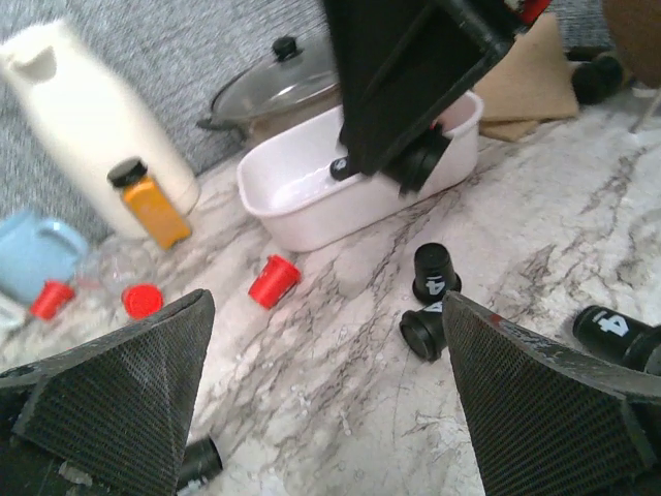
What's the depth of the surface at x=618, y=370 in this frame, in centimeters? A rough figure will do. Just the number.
8
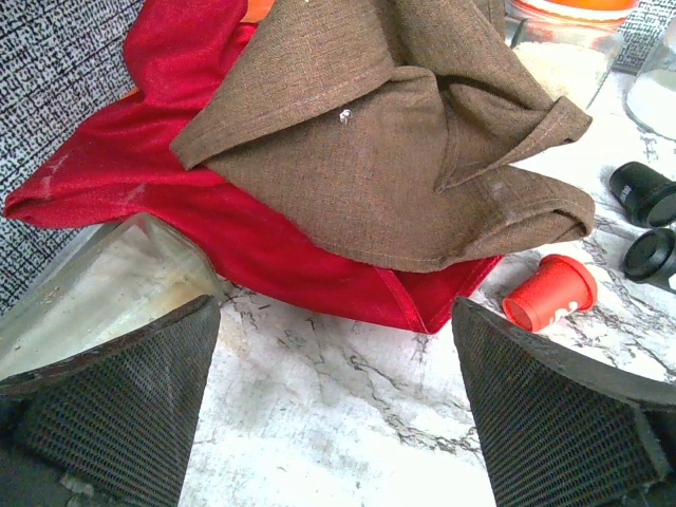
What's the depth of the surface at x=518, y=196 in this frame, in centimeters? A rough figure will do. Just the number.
24
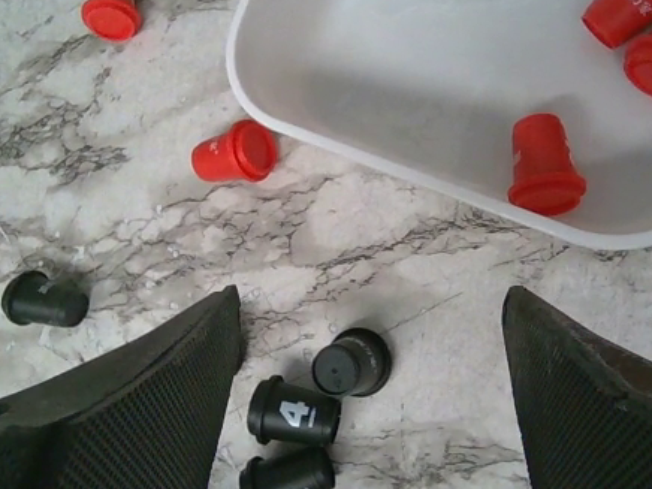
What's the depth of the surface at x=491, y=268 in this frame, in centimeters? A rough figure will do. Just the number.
30
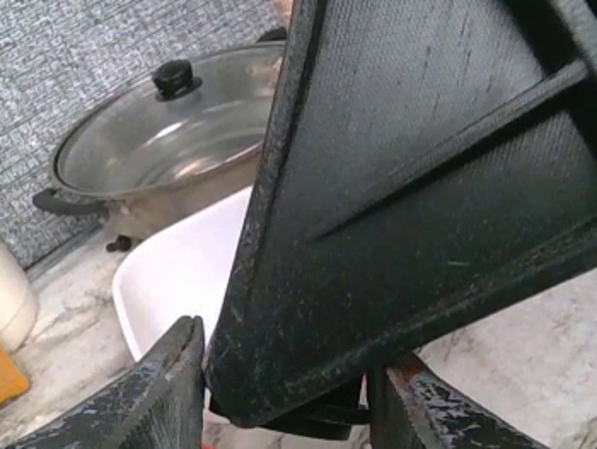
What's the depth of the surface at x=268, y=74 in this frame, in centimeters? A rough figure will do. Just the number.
68
